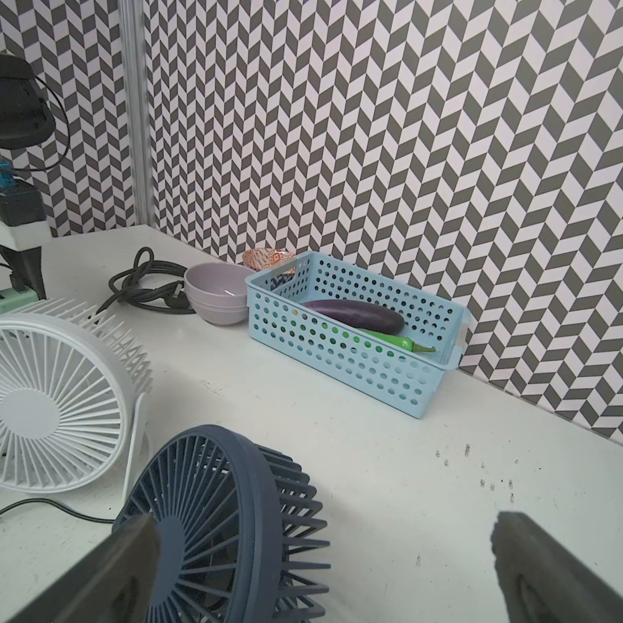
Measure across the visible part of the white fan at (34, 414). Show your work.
Real size: about 13.0 cm
Endpoints: (19, 309), (46, 493)
Size in pixels = sqrt((46 - 19)^2 + (493 - 309)^2) = 186 px
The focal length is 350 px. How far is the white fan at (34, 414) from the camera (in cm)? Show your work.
Depth = focal length * real size / size in pixels = 350 * 13.0 / 186 = 24.5 cm
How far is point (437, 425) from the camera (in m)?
0.432
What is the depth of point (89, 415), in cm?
25.1
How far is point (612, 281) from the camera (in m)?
0.433
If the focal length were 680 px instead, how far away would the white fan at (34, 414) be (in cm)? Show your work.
Depth = focal length * real size / size in pixels = 680 * 13.0 / 186 = 47.5 cm
